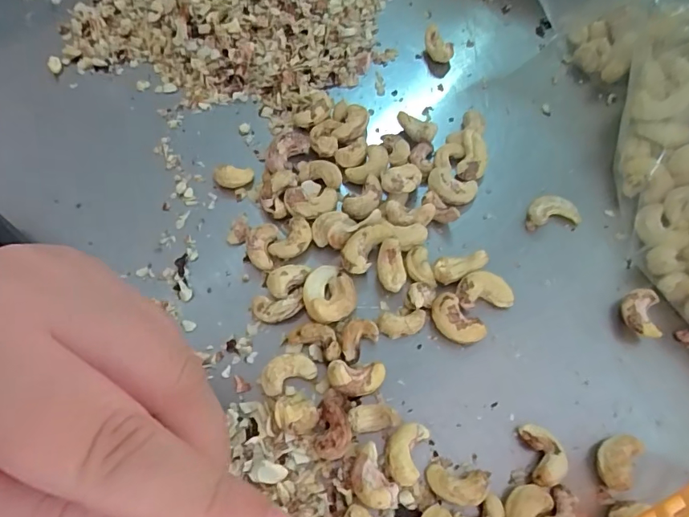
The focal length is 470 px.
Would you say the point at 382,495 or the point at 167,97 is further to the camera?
the point at 167,97

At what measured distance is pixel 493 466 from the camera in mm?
201

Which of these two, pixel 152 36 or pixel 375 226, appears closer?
pixel 375 226

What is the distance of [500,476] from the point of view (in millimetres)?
200

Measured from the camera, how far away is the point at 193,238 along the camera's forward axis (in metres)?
0.244

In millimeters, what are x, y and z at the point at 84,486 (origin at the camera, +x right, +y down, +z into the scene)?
(-46, 40, 84)

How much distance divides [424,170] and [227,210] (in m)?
0.109

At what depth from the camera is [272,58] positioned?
285 mm

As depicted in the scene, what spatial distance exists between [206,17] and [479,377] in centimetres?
25.5

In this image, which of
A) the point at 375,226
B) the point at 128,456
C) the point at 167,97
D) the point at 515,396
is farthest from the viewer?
the point at 167,97

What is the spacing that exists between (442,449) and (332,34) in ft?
0.819

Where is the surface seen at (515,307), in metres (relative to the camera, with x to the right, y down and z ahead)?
(0.084, 0.024, 0.233)

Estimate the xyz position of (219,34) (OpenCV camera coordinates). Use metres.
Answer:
(-0.075, -0.134, 0.283)

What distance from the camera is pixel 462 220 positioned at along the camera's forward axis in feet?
0.833

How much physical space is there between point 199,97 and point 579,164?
0.746 feet

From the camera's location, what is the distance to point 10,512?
0.094 m

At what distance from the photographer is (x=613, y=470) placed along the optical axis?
19.2cm

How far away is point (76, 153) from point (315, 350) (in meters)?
0.177

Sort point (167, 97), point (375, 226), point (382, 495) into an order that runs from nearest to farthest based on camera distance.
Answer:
1. point (382, 495)
2. point (375, 226)
3. point (167, 97)

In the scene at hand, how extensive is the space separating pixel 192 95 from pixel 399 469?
0.766 ft

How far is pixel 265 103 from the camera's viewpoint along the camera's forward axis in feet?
0.930

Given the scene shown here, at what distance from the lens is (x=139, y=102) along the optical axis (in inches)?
11.08
